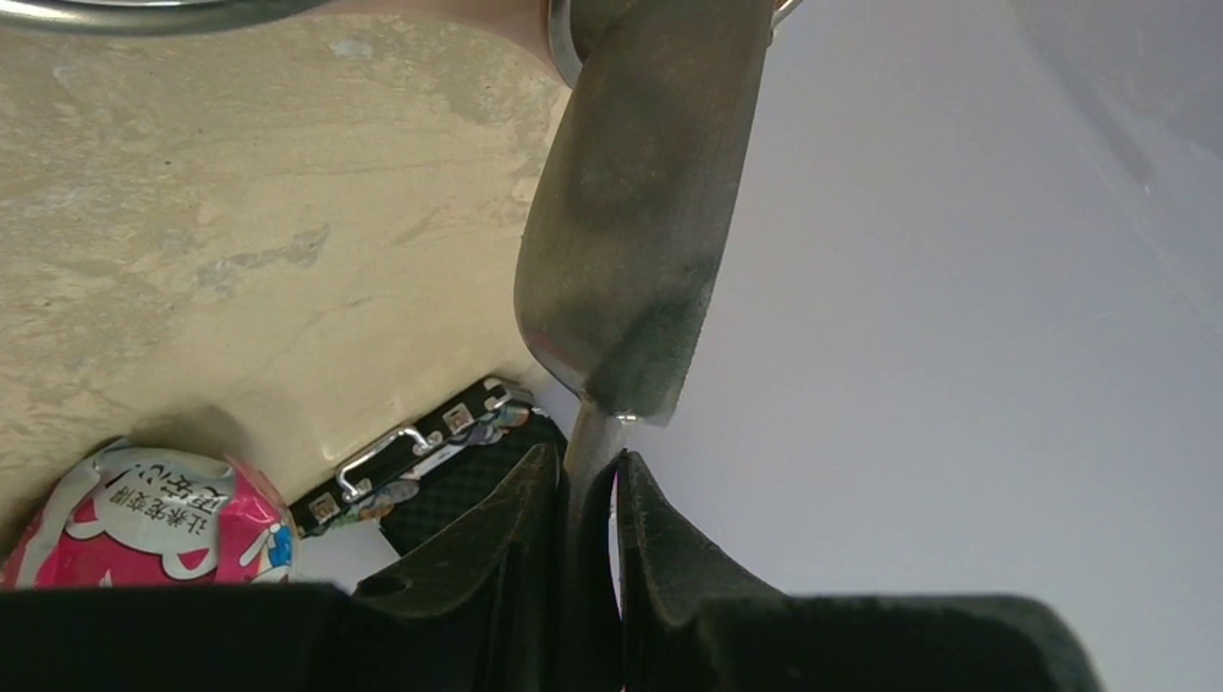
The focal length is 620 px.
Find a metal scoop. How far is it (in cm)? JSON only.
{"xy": [639, 186], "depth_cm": 11.1}
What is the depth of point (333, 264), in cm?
30.4
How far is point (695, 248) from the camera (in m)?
0.11
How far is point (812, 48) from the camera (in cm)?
34.0
